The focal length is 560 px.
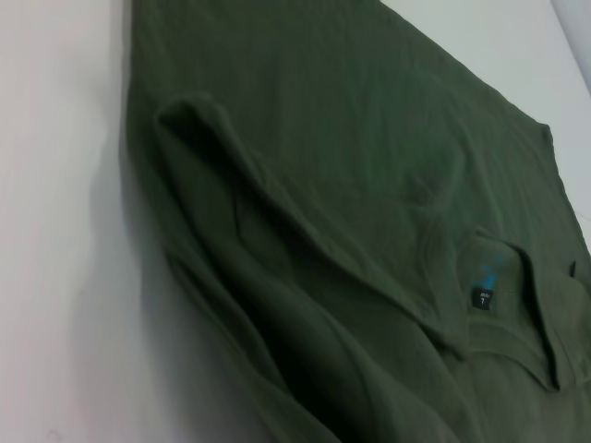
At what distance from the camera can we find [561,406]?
0.394 meters

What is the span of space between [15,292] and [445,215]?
0.289 meters

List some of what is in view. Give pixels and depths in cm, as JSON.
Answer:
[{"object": "neck label", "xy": [482, 298], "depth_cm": 37.3}, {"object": "shirt", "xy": [352, 240], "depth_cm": 30.2}]

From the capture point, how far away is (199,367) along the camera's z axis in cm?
21.6

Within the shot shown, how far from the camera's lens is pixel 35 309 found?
0.602ft

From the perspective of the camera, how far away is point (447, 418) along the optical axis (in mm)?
297

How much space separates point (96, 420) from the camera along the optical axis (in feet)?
0.600

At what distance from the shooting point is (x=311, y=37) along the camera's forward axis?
36.5 cm

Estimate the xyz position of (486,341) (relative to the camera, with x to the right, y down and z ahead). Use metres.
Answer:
(0.123, 0.072, 0.353)

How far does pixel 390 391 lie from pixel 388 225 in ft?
0.356

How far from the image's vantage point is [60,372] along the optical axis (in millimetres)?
181

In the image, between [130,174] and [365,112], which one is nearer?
[130,174]

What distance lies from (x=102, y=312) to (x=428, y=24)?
17.33 inches

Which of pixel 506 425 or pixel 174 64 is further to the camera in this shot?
pixel 506 425

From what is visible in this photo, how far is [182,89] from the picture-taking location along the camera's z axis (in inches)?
10.30

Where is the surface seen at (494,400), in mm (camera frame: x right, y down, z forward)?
(121, 103, 334)

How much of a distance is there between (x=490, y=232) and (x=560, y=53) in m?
0.592

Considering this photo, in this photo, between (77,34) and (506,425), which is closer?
(77,34)
